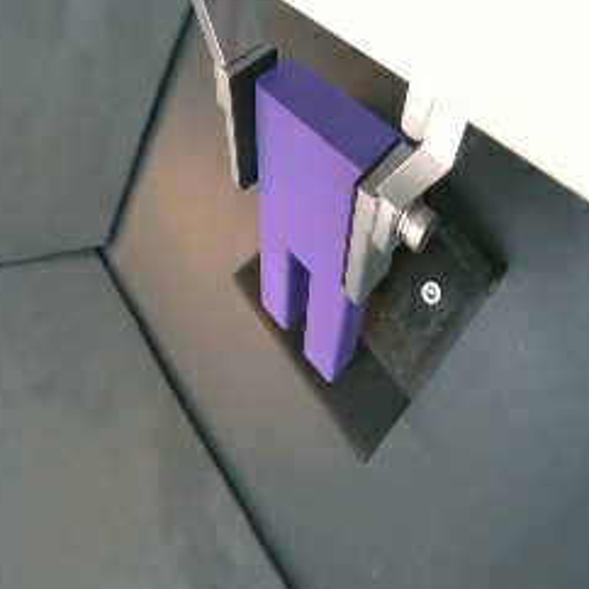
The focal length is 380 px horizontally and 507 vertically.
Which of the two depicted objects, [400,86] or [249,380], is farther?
[249,380]

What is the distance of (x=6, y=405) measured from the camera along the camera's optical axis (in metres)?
0.32

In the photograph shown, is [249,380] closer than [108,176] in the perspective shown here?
Yes

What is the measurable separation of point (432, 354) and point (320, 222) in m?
0.11

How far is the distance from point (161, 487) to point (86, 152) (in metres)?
0.23

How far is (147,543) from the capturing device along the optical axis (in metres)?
0.29

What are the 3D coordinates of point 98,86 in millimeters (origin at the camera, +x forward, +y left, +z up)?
(312, 164, 131)

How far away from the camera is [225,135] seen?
292 millimetres

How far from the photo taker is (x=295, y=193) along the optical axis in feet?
0.50

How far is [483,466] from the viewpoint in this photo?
21.4cm

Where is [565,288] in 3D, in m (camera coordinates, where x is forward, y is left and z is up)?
(0.189, -0.135, 0.002)

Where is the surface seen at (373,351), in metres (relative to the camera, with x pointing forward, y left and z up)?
(0.236, -0.049, -0.026)

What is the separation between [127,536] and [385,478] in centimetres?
19.9

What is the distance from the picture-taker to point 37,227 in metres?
0.36

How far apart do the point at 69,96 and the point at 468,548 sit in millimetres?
387

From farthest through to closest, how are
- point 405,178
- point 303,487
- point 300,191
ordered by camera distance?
1. point 303,487
2. point 300,191
3. point 405,178

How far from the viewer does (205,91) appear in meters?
0.30

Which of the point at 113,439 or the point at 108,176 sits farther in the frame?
the point at 108,176

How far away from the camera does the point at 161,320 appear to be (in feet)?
1.13

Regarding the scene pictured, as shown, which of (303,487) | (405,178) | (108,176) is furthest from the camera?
(108,176)

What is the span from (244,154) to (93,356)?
26.0 centimetres

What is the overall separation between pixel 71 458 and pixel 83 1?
0.898 feet

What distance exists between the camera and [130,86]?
315 mm
